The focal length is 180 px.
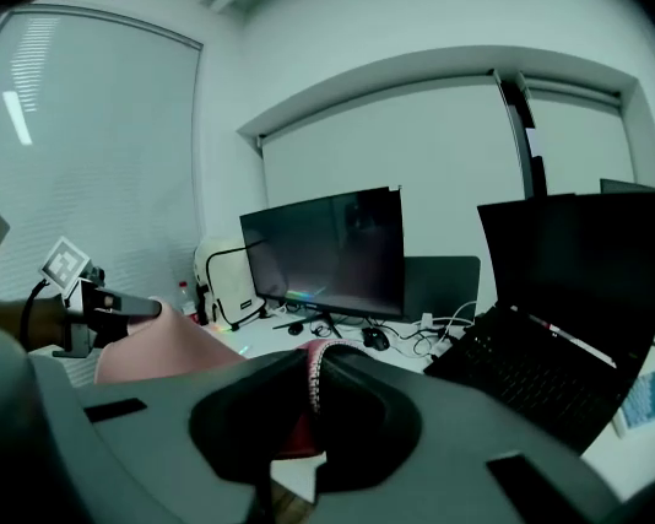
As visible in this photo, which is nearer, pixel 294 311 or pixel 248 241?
pixel 248 241

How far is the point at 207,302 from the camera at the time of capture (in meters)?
0.706

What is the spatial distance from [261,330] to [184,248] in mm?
511

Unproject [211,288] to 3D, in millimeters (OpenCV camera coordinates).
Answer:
(-450, 108, 639)

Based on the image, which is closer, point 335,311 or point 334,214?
point 334,214

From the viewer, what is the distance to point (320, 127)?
0.823m

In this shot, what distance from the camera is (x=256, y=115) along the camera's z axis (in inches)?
31.62

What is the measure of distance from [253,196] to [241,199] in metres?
0.098

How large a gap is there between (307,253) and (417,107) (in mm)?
779

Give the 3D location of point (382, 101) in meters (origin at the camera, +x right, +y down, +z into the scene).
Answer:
(0.262, -0.725, 0.670)

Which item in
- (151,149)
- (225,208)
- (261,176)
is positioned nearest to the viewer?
(151,149)

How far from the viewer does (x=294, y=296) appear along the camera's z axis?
68.1 centimetres

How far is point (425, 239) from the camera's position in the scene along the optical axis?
0.741m

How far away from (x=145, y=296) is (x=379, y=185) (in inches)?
43.14

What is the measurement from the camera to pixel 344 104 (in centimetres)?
74.6

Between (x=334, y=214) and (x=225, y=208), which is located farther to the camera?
(x=225, y=208)

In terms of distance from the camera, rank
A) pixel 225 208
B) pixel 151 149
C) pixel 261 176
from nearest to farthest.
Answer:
pixel 151 149 < pixel 225 208 < pixel 261 176

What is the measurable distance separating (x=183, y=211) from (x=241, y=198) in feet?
1.140

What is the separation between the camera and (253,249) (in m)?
0.728

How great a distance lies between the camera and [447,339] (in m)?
0.503

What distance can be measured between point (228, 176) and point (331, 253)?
0.777 metres

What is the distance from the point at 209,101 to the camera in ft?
2.281

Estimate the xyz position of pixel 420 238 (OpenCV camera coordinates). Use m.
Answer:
(0.395, -0.097, 0.749)
